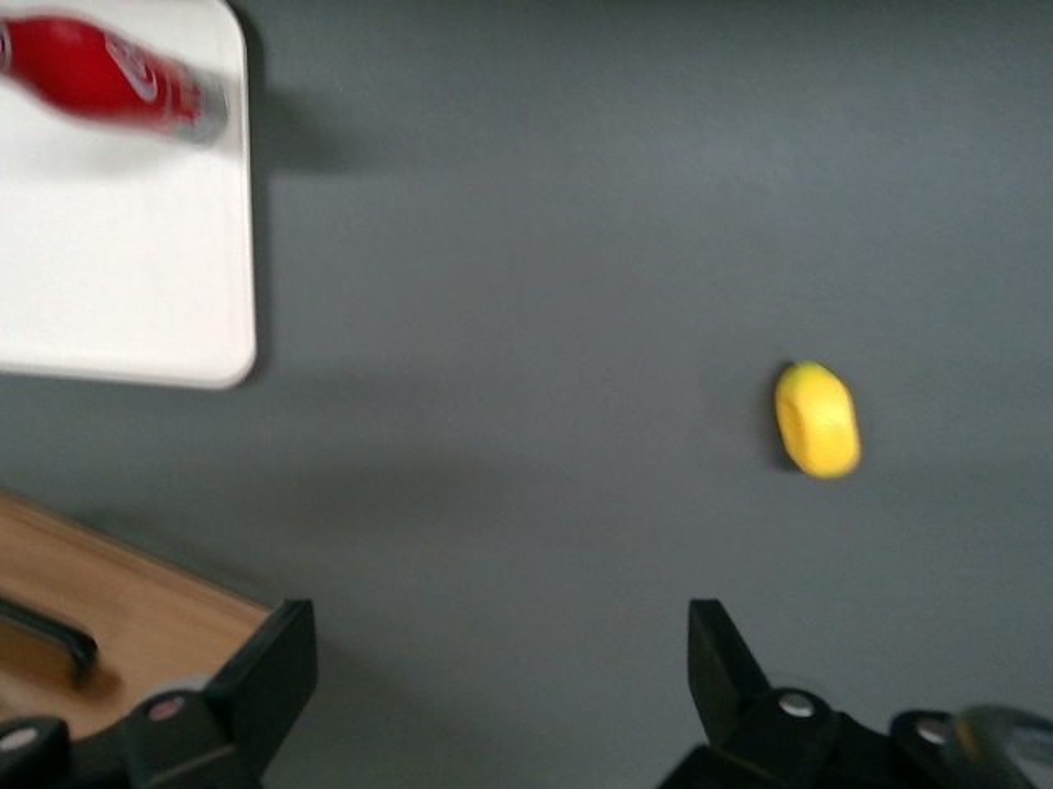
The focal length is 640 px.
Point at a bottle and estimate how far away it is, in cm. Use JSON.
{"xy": [74, 64], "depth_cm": 30.4}
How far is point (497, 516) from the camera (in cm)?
51.2
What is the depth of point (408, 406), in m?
0.486
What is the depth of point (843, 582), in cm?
53.2
